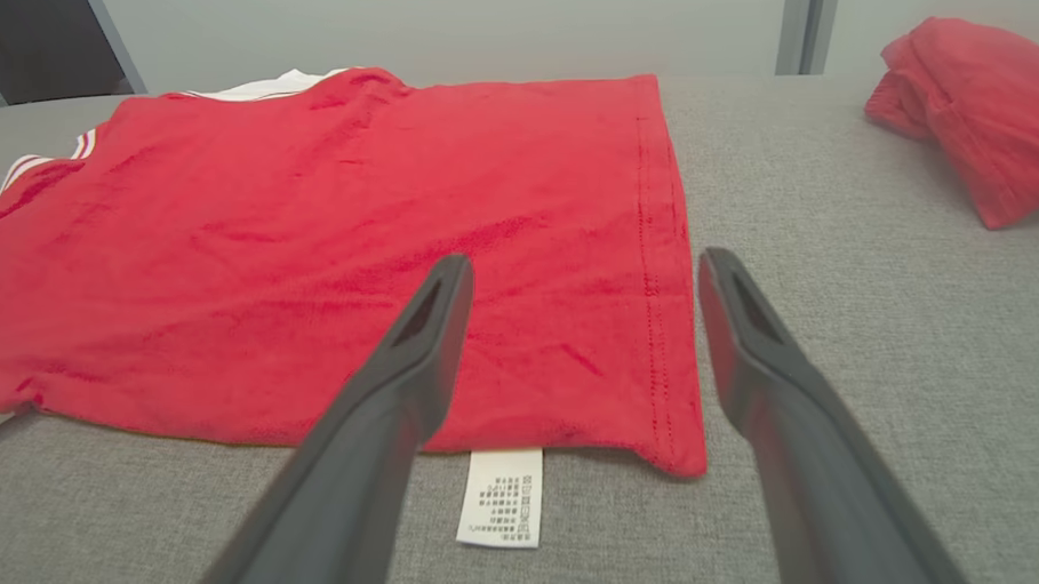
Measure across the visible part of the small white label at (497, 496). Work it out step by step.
Physical size ≈ 2.5 cm
Opposite edges: (465, 495), (541, 499)
Size in pixels = √((541 − 465)² + (499 − 495)²) = 76 px
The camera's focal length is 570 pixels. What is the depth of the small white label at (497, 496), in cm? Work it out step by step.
Distance from the camera = focal length × physical size ÷ size in pixels = 570 × 2.5 ÷ 76 = 18.8 cm
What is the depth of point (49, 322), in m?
0.240
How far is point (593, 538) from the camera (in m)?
0.175
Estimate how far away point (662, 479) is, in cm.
18.7
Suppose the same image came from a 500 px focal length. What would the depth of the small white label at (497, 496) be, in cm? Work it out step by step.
Distance from the camera = focal length × physical size ÷ size in pixels = 500 × 2.5 ÷ 76 = 16.4 cm
